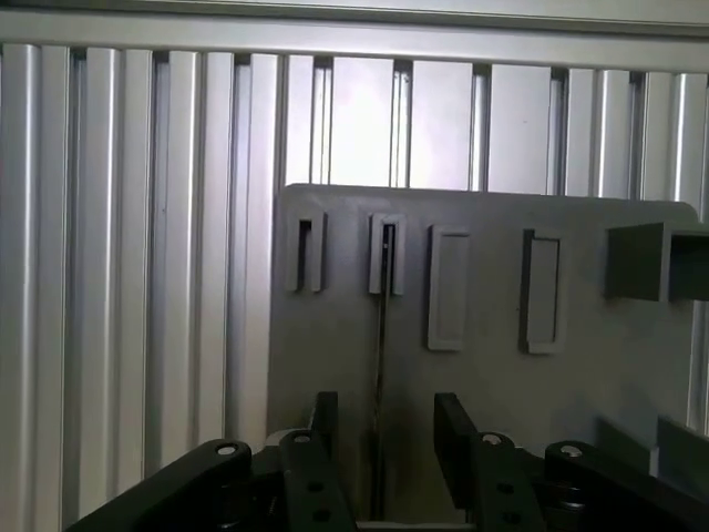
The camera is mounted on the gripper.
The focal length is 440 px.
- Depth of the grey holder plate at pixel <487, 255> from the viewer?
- Its depth is about 210 millimetres.
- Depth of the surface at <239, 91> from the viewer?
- Its depth is about 218 millimetres.
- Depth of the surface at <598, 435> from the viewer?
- Its depth is about 211 millimetres.
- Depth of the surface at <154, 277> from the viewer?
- Its depth is about 217 millimetres.
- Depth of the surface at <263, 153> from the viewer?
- Its depth is about 215 millimetres.
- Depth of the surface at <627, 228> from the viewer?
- Its depth is about 197 millimetres.
